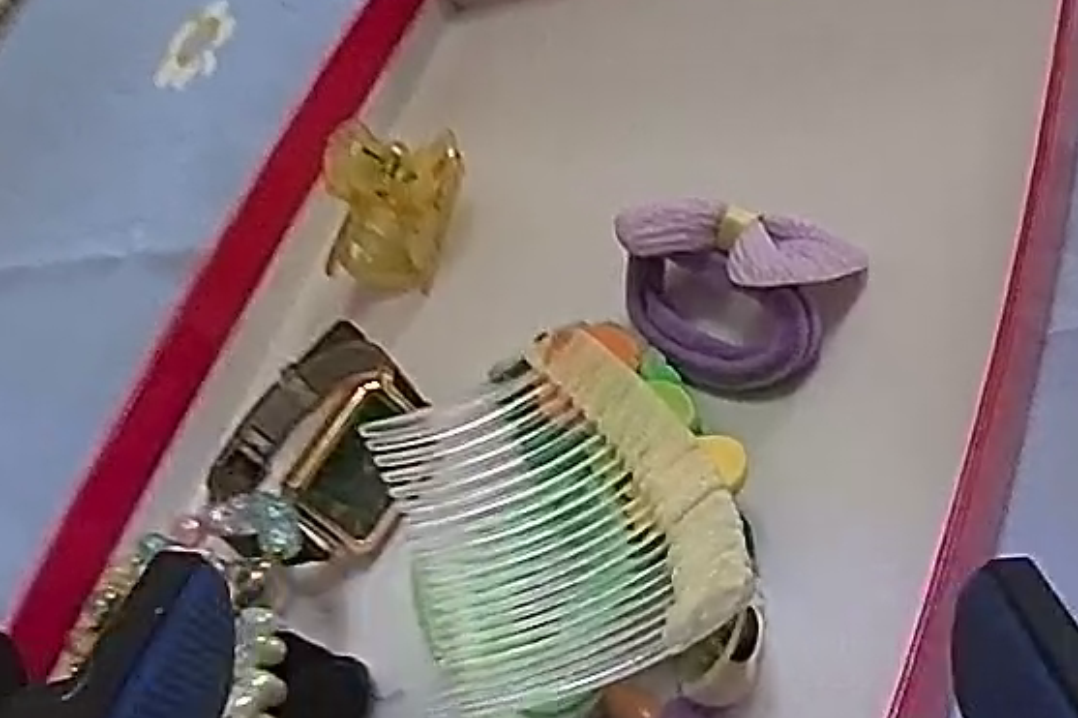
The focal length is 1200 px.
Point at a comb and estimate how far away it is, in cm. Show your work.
Pixel: (573, 537)
Edge pixels: (413, 588), (700, 453)
Size in pixels = √((700 − 413)² + (588 − 453)²) = 317 px
Actual size ≈ 5.3 cm
Depth = focal length × actual size ÷ size in pixels = 1200 × 5.3 ÷ 317 = 20.1 cm
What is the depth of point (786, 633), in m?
0.18
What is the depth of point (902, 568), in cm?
17.9
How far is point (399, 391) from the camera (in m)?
0.25
